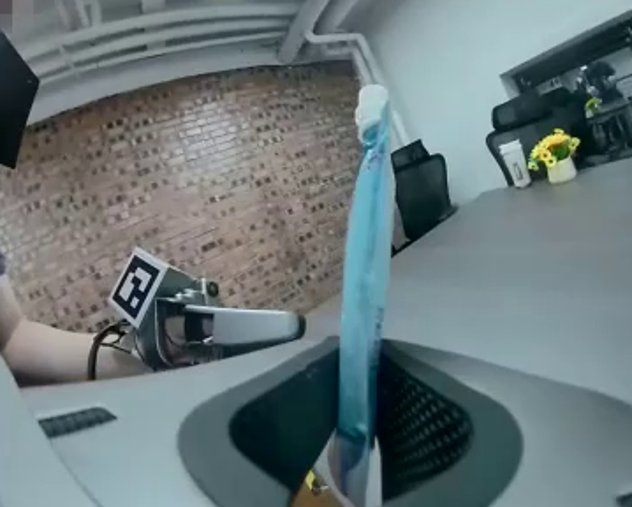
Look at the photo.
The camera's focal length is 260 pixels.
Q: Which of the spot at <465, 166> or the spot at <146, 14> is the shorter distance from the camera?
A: The nearer one is the spot at <146, 14>.
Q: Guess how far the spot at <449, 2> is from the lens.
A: Roughly 1.19 metres.
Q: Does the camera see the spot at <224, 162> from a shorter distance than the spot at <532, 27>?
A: no
